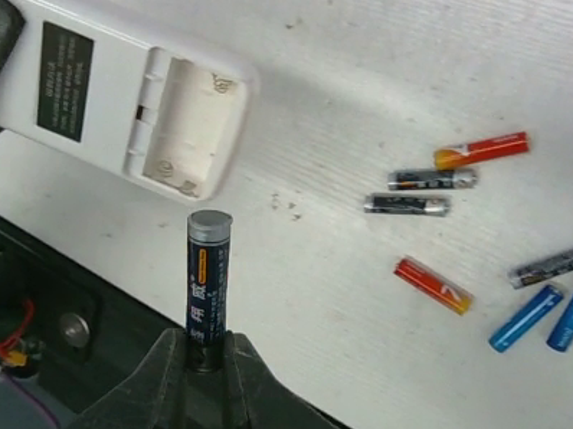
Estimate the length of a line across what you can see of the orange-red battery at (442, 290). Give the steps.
Real span ≈ 4.2 cm
Edges: (399, 264), (468, 306)
Span in pixels = √((468 - 399)² + (306 - 264)²) = 81 px
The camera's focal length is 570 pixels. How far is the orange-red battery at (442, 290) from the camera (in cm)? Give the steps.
Depth = focal length × real span / span in pixels = 570 × 4.2 / 81 = 29.6 cm
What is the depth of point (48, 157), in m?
0.433
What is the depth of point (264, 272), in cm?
36.8
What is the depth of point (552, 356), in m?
0.295
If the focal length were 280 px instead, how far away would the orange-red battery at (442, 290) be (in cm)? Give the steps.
Depth = focal length × real span / span in pixels = 280 × 4.2 / 81 = 14.5 cm
